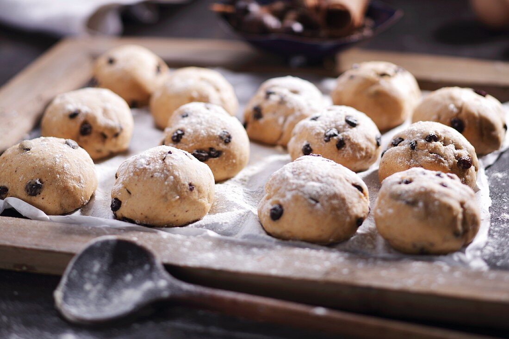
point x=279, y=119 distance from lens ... 552 mm
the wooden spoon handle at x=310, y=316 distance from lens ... 369 mm
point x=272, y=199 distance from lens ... 436 mm
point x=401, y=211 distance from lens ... 410 mm
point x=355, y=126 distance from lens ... 504 mm
